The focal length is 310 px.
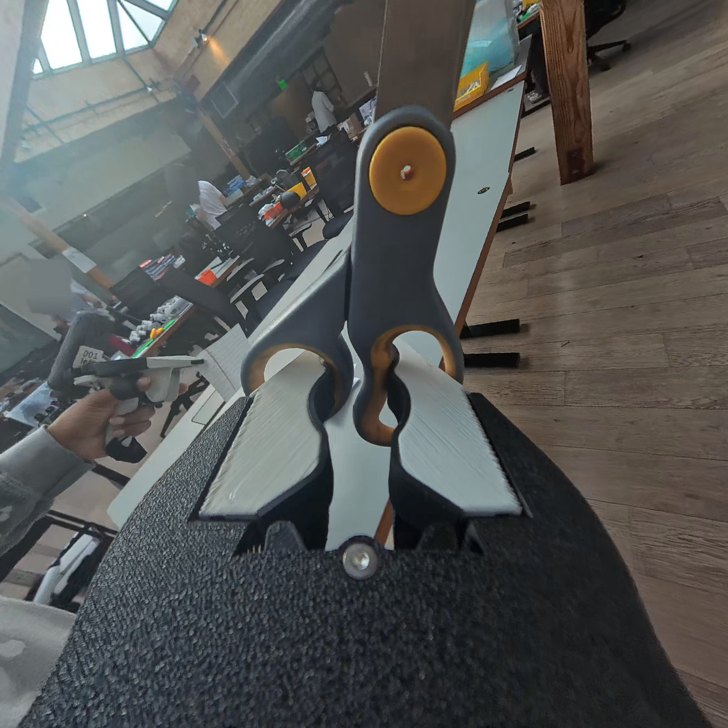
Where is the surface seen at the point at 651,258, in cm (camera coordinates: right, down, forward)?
(127.4, -46.7, 135.5)

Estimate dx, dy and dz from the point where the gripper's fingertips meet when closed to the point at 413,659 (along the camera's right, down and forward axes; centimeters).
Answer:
(0.7, 5.5, -11.1)

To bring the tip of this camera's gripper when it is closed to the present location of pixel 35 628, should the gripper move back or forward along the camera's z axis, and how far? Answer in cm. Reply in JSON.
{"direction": "forward", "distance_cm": 14.2}

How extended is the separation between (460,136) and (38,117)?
22.144ft

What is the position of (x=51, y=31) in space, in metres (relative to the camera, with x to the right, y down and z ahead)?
(-4.337, -4.616, 4.242)

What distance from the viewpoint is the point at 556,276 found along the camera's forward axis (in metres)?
1.57

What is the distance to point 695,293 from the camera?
3.785 feet

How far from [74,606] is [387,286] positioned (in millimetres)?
1893

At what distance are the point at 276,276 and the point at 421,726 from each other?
2494 mm

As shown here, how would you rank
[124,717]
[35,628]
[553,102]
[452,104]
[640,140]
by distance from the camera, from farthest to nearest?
[640,140] → [553,102] → [35,628] → [452,104] → [124,717]

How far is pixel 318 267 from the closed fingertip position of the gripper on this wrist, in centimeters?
112.0

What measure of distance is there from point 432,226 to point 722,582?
1.13 metres

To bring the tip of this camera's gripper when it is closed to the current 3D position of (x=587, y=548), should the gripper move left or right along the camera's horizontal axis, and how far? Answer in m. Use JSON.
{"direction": "right", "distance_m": 0.042}

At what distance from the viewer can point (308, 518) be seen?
0.243ft

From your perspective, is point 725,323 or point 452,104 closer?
point 452,104

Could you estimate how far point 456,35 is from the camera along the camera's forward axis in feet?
0.20

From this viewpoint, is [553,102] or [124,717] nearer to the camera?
[124,717]

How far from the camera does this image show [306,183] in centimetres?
286.5

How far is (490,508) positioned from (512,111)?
1.84 m

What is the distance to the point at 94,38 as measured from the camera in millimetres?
4769

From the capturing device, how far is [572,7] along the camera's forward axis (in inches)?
60.44

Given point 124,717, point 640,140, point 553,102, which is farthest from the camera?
point 640,140

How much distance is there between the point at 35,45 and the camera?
2.82 meters

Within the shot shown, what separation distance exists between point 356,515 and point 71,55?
7.93 m

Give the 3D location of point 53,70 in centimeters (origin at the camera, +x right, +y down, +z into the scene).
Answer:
(-473.1, -446.5, 465.0)

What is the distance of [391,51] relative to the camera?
65 mm
